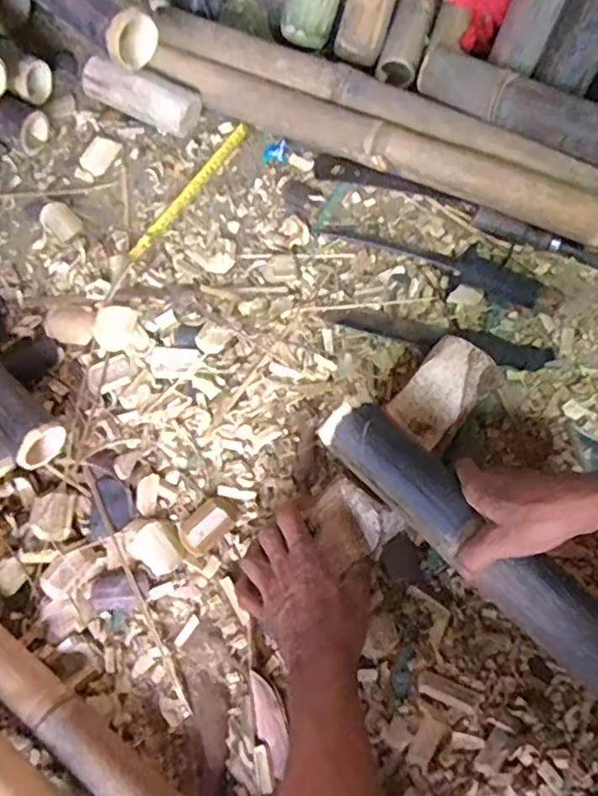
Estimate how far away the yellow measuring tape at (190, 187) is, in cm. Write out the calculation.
Edge pixels: (247, 126), (130, 260)
Physical size ≈ 23.3 cm
Apparent size = √((247 - 130)² + (260 - 126)²) = 178 px
Focal length ≈ 610 px
Distance = focal length × physical size / apparent size = 610 × 23.3 / 178 = 79.8 cm
